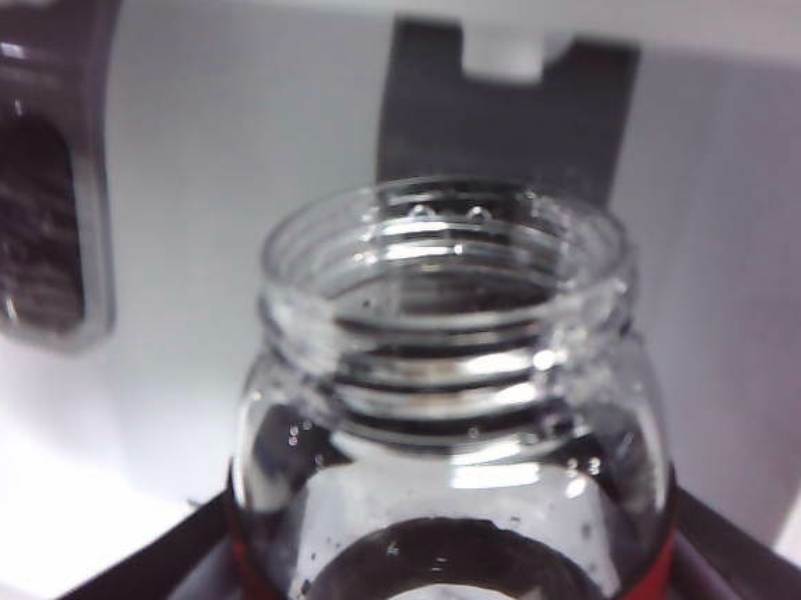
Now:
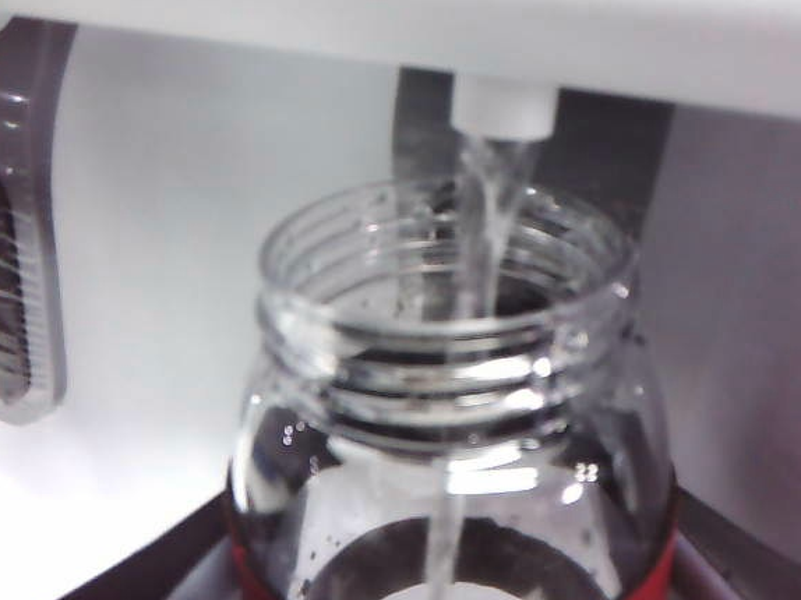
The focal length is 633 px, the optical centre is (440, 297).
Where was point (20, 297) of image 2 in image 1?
[76, 237]
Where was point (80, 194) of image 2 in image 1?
[126, 145]
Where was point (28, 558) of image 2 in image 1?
[58, 499]
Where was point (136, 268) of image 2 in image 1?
[173, 213]
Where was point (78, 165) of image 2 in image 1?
[126, 119]
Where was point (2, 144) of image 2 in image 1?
[62, 99]
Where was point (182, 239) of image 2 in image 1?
[215, 185]
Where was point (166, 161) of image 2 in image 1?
[204, 114]
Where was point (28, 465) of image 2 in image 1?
[58, 410]
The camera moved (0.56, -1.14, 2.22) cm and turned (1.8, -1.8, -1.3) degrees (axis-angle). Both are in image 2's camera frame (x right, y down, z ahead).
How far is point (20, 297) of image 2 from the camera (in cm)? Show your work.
Match in image 1: (76, 237)
Lens distortion: small
Corrected for the turn = (76, 237) rotated by (-1.8, 1.8, 1.3) degrees = (104, 250)
Disparity in x = 104 - 20 = 84 px
Pixels from centre = 104 - 440 = -336 px
Depth = (focal length * move right - pixels from centre * move ahead) / disparity = (633 * 0.56 - (-336) * 2.22) / 84 = (354.48 - (-745.92)) / 84 = 1100.4 / 84 = 13.1 cm
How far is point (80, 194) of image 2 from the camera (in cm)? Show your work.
Match in image 1: (126, 145)
Lens distortion: small
Corrected for the turn = (126, 145) rotated by (-1.8, 1.8, 1.3) degrees = (156, 161)
Disparity in x = 156 - 80 = 76 px
Pixels from centre = 156 - 440 = -284 px
Depth = (focal length * move right - pixels from centre * move ahead) / disparity = (633 * 0.56 - (-284) * 2.22) / 76 = (354.48 - (-630.48)) / 76 = 984.96 / 76 = 13.0 cm
